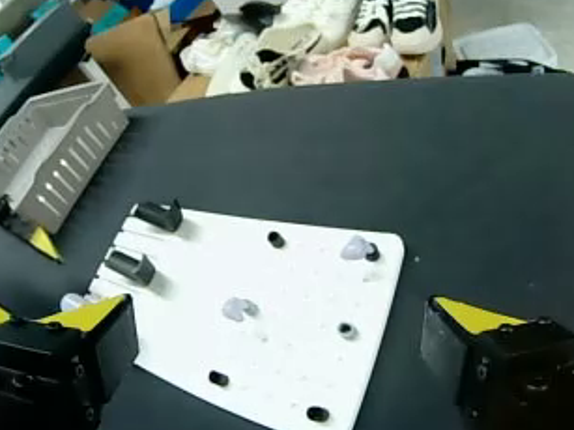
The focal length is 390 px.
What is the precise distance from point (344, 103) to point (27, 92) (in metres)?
1.29

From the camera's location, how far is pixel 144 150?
0.51 meters

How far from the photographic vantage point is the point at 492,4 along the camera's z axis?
5.115 feet

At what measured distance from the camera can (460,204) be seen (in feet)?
0.93

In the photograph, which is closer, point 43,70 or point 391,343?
point 391,343

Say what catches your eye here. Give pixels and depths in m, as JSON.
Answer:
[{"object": "board", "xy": [273, 343], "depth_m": 0.277}]

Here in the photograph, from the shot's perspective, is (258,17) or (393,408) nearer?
(393,408)

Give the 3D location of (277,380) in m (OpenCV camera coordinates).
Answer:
(-0.006, 0.117, 0.260)

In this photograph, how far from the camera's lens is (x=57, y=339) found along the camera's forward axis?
71mm

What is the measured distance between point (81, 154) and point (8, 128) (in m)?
0.33

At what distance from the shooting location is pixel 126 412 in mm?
295

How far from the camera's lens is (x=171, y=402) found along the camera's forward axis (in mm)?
287

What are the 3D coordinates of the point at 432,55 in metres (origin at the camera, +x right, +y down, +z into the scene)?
(0.338, -0.357, 0.806)

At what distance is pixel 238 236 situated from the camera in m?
0.35

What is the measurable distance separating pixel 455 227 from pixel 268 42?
0.67 meters

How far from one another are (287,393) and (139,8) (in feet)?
11.86

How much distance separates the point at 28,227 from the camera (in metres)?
0.34

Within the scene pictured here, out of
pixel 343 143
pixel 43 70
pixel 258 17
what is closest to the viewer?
pixel 343 143
